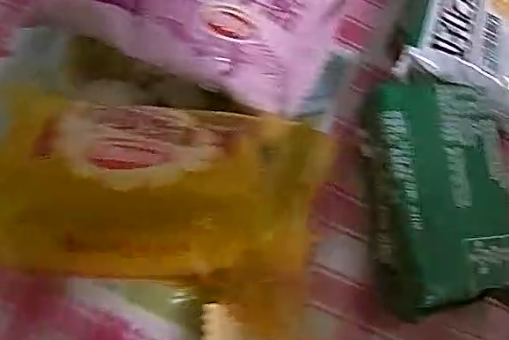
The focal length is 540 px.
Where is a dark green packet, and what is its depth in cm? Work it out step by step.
Position in the image: (437, 188)
Endpoints: (431, 83), (451, 306)
Size in pixels = √((451 - 431)² + (306 - 83)²) = 224 px
Actual size ≈ 7.2 cm
Depth = focal length × actual size / size in pixels = 540 × 7.2 / 224 = 17.4 cm
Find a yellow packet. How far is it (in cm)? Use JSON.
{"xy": [193, 196], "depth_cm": 12.8}
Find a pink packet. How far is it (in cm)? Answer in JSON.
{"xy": [213, 14], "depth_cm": 15.7}
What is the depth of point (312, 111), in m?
0.194
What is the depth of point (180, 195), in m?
0.126
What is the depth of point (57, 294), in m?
0.156
